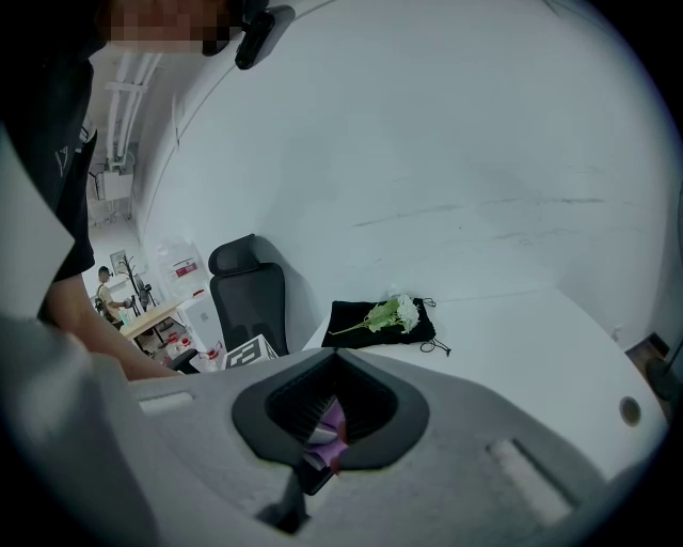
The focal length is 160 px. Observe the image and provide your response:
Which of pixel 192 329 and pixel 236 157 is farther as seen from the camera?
pixel 192 329

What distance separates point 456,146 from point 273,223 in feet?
2.34

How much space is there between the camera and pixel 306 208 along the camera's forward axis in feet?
1.89

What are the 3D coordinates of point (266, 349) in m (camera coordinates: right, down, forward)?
(-0.087, 0.098, 0.182)

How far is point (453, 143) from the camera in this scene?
0.33m

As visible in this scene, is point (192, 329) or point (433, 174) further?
point (192, 329)

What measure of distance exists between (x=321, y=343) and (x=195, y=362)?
4.241ft

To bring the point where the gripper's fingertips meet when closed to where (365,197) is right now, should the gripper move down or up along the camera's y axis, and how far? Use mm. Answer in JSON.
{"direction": "up", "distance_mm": 292}

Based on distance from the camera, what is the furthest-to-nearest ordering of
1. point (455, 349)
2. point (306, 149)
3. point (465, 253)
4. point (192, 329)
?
1. point (192, 329)
2. point (306, 149)
3. point (465, 253)
4. point (455, 349)

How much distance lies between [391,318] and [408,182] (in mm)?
403

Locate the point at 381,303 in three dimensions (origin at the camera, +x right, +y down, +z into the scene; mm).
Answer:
(169, 120, 580)

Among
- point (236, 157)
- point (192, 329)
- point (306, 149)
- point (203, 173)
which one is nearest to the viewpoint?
point (306, 149)

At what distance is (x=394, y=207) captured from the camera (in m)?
0.47

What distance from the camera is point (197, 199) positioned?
0.83 meters

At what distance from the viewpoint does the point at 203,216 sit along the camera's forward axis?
33.89 inches

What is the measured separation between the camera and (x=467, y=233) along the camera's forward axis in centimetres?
40.4

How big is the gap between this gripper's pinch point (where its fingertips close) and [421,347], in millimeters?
369

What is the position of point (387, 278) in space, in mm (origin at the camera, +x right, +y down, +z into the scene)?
(184, 23, 556)

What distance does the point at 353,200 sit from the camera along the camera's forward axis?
1.649 feet

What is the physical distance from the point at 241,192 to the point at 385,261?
0.72m

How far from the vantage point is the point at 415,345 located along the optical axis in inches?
14.82

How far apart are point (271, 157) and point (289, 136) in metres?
0.12

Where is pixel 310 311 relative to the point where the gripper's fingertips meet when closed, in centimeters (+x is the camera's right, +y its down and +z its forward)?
(-11.9, 13.9, 65.5)

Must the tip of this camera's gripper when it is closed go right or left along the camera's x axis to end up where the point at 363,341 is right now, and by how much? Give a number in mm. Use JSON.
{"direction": "right", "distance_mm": 84}

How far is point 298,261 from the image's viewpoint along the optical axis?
67.8cm

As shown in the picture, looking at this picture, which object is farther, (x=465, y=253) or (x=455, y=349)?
(x=465, y=253)

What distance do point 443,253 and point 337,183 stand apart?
1.357 ft
